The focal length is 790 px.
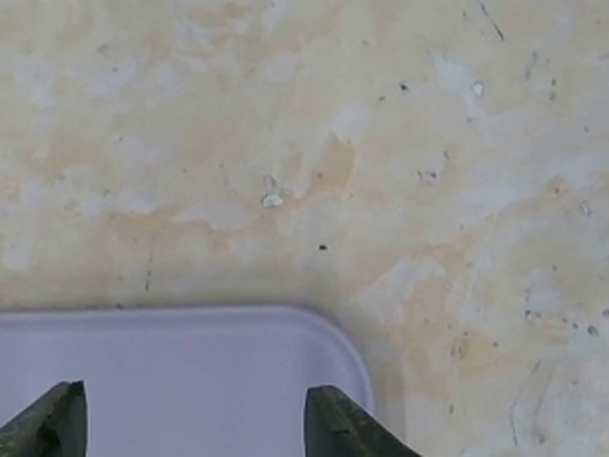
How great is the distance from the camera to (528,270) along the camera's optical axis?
282mm

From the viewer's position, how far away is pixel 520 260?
28.3cm

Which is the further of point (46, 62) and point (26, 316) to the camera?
point (46, 62)

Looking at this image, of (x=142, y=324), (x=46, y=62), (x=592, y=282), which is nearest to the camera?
(x=592, y=282)

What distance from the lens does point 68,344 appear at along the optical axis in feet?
0.994

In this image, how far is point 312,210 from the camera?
0.298 meters

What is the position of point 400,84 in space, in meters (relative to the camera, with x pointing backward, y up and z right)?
(-0.300, 0.052, 0.035)

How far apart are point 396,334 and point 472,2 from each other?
12.4 cm

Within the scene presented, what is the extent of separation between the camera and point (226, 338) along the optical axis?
29.4 centimetres

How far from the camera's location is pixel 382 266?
290 millimetres

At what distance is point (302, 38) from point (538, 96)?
0.089 meters

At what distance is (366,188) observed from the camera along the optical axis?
29.6cm

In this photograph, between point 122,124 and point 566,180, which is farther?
point 122,124

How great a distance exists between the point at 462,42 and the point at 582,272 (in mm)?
93

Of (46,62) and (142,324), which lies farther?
(46,62)

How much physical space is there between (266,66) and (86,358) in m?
0.134

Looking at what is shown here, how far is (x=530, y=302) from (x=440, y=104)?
7.8cm

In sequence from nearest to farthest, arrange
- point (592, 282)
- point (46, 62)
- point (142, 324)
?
point (592, 282)
point (142, 324)
point (46, 62)

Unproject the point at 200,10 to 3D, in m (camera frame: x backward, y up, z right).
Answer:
(-0.317, 0.086, -0.042)

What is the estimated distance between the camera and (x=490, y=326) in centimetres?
28.2

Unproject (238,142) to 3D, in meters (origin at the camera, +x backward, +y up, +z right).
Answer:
(-0.306, 0.033, -0.026)

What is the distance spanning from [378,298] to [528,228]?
5.7 centimetres

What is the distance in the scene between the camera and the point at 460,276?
28.6cm
